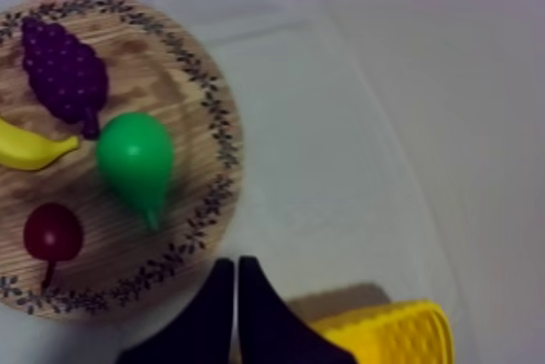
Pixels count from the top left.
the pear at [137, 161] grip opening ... 6.8 centimeters
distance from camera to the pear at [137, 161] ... 26.5 centimeters
